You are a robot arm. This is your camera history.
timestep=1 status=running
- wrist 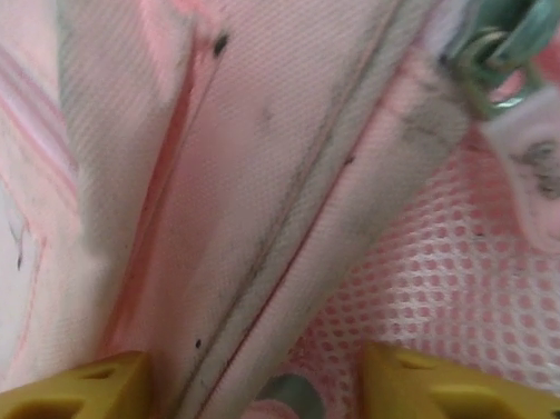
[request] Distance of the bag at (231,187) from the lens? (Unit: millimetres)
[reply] 74
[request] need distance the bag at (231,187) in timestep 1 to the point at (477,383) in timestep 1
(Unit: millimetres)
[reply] 52
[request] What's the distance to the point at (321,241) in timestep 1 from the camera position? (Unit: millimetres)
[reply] 70
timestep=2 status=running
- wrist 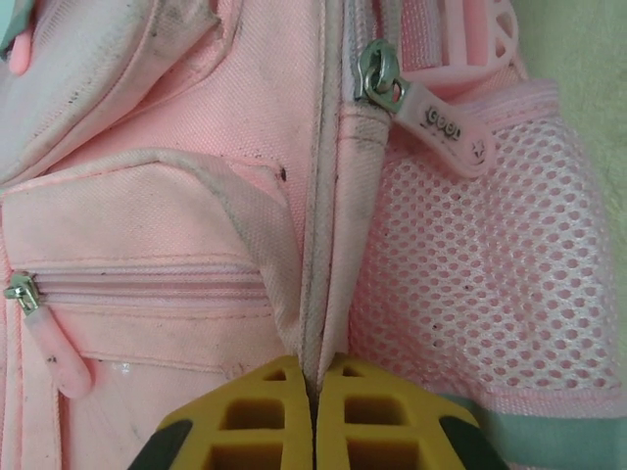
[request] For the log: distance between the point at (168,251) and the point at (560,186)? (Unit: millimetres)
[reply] 95
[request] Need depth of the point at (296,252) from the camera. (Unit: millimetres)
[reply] 86
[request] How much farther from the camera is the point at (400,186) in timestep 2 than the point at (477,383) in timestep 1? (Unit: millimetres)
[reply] 23
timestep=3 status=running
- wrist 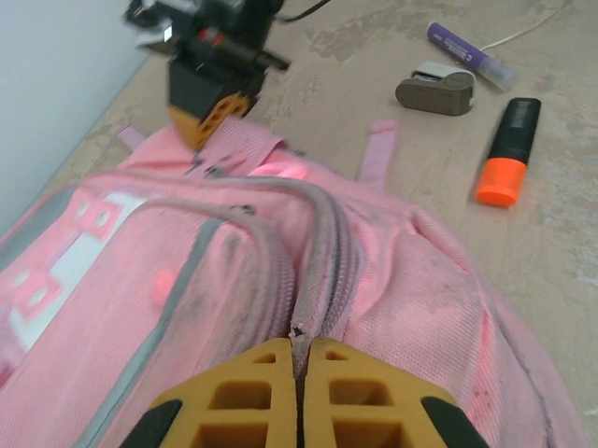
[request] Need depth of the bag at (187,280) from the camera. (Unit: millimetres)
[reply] 136
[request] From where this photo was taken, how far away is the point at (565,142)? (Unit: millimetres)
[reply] 269
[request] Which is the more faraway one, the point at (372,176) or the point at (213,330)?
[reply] point at (372,176)
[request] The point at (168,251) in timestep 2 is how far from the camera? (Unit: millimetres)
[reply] 98
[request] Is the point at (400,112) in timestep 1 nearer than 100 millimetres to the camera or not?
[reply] yes
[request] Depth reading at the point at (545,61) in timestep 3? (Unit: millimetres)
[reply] 322
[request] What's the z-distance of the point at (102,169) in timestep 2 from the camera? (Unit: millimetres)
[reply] 102
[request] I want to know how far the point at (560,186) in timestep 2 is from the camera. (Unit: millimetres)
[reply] 86
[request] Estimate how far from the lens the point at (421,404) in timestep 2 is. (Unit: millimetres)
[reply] 67
